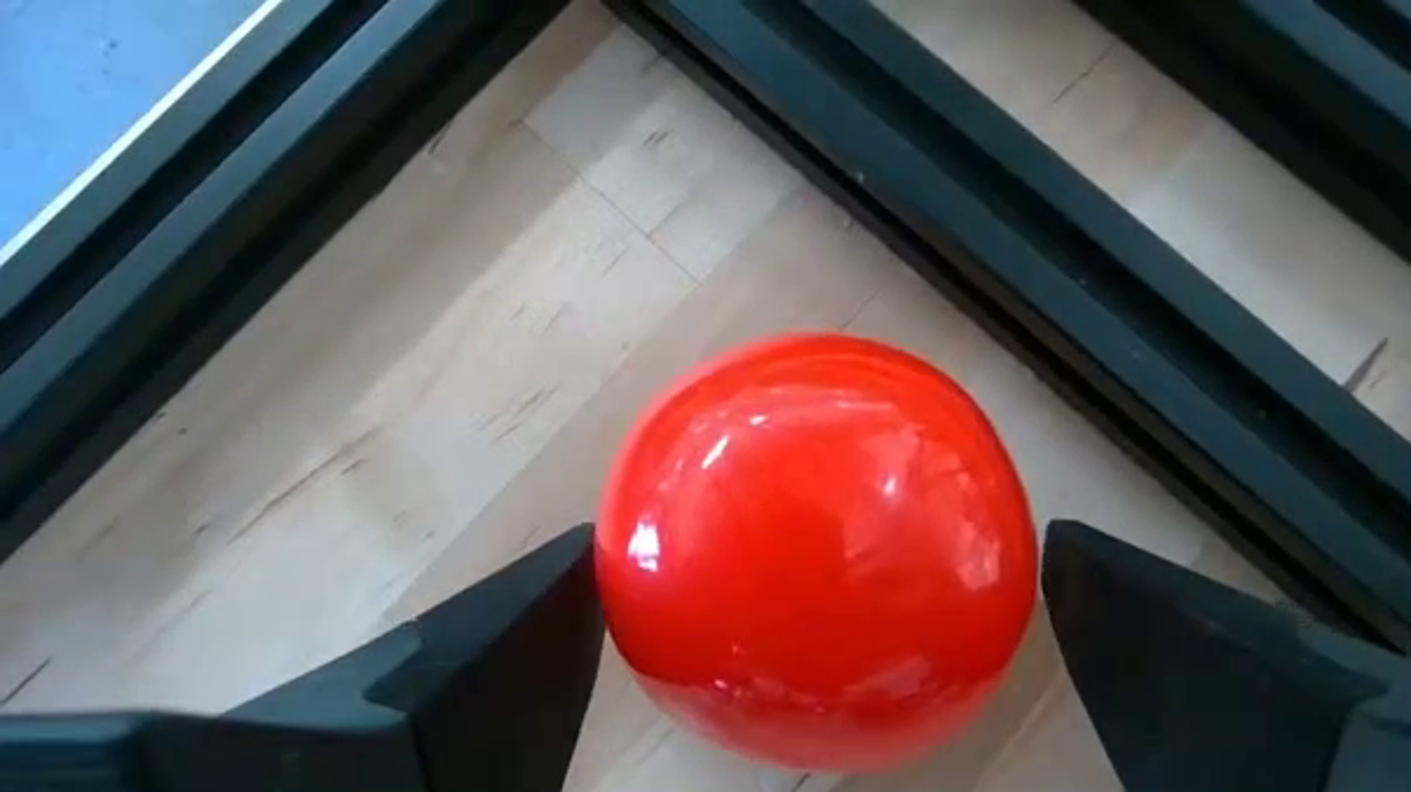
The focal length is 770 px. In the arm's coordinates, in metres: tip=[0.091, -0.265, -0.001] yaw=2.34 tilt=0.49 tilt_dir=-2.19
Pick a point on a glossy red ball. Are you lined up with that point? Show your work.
Glossy red ball: pixel (814, 547)
Going straight down, the gripper lands at: (835, 555)
Offset right in the image ~ -0.002 m
Offset up in the image ~ 0.002 m
Image right, in the arm's axes = (cos(yaw), sin(yaw)) = (cos(2.34), sin(2.34)) = (-0.696, 0.718)
Image up, in the arm's axes = (-sin(yaw), cos(yaw)) = (-0.718, -0.696)
Move = offset right * image right + offset up * image up = -0.002 * (-0.696, 0.718) + 0.002 * (-0.718, -0.696) = (0.000, -0.003) m
Goal = tip + move = (0.091, -0.265) + (0.000, -0.003) = (0.091, -0.268) m
Length of the move = sqrt(0.000**2 + (-0.003)**2) = 0.003 m
Lined up (within 0.02 m)? 0.003 < 0.02, so yes
